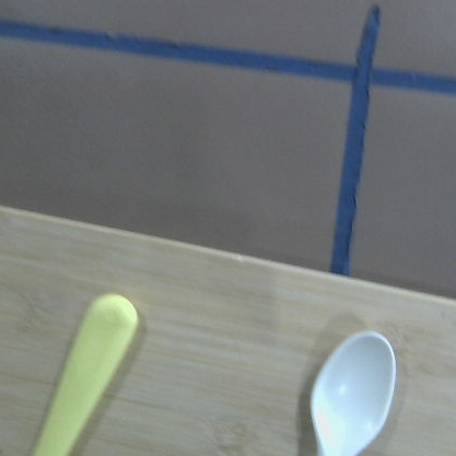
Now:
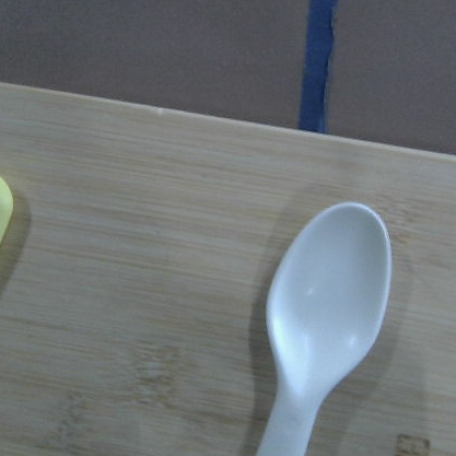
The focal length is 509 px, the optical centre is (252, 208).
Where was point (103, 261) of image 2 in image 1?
[196, 362]
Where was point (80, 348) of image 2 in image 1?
[177, 423]
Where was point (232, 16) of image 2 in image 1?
[286, 189]
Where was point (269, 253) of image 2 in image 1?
[311, 360]
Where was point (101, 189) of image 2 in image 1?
[196, 311]
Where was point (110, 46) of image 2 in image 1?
[201, 205]
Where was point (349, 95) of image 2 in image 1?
[366, 247]
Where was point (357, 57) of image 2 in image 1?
[371, 221]
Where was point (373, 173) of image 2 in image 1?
[383, 308]
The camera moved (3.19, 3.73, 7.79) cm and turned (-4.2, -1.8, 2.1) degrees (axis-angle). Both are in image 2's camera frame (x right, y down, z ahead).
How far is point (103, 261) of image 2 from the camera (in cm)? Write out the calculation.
Match in image 1: (196, 362)
Lens distortion: small
With the camera's turn undone = (196, 362) rotated by (4.2, 1.8, -2.1) degrees = (218, 323)
Parallax in x = 218 - 103 = 115 px
Pixels from centre = 218 - 252 = -34 px
Depth = (focal length * move right - pixels from centre * move ahead) / parallax = (509 * 3.19 - (-34) * 7.79) / 115 = (1623.71 - (-264.86)) / 115 = 1888.57 / 115 = 16.4 cm
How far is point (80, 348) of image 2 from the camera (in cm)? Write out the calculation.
Match in image 1: (177, 423)
Lens distortion: small
With the camera's turn undone = (177, 423) rotated by (4.2, 1.8, -2.1) degrees = (202, 382)
Parallax in x = 202 - 80 = 122 px
Pixels from centre = 202 - 252 = -50 px
Depth = (focal length * move right - pixels from centre * move ahead) / parallax = (509 * 3.19 - (-50) * 7.79) / 122 = (1623.71 - (-389.5)) / 122 = 2013.21 / 122 = 16.5 cm
